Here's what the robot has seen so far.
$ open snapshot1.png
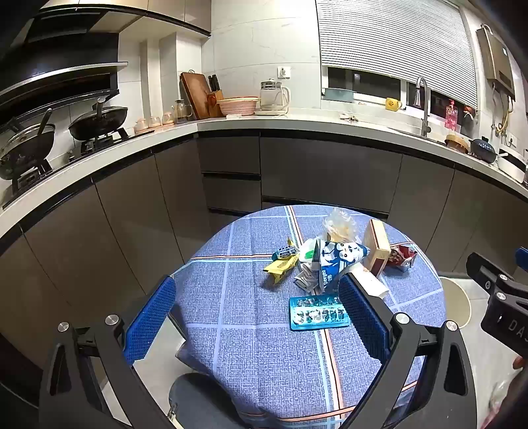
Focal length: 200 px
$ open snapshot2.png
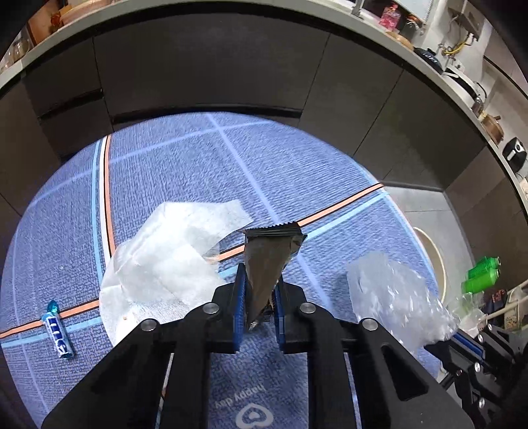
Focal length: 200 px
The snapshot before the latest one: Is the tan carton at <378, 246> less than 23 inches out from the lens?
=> yes
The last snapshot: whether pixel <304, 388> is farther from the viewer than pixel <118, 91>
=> no
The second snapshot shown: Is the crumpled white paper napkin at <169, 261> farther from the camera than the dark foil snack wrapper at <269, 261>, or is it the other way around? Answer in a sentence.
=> The crumpled white paper napkin lies farther out.
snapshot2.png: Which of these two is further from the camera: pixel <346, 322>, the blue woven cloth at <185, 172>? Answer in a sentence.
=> The more distant is the blue woven cloth at <185, 172>.
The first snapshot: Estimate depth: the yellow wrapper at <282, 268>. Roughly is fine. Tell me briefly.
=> 14 inches, roughly.
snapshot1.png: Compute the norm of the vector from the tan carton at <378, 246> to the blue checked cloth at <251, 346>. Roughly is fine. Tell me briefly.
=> Roughly 11 inches.
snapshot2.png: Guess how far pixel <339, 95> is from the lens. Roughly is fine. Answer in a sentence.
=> I'd estimate 22 inches.
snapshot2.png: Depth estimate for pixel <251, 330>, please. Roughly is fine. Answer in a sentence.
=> I'd estimate 5 inches.
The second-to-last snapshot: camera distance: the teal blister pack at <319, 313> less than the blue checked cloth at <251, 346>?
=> no
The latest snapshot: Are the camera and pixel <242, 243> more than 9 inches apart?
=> no
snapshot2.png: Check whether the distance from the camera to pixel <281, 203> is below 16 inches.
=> yes
